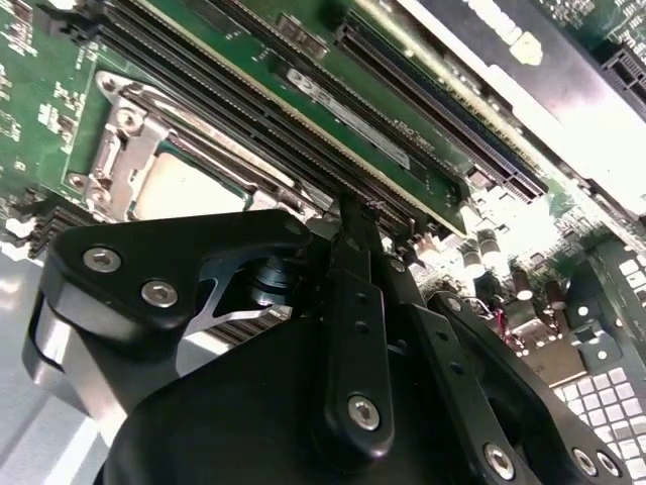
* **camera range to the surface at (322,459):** 6 centimeters.
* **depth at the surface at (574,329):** 16 centimeters.
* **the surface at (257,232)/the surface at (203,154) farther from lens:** The surface at (203,154).
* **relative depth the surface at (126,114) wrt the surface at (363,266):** 4 centimeters.
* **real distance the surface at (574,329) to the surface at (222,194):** 16 centimeters.
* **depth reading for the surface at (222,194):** 16 centimeters.
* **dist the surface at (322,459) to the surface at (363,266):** 6 centimeters.
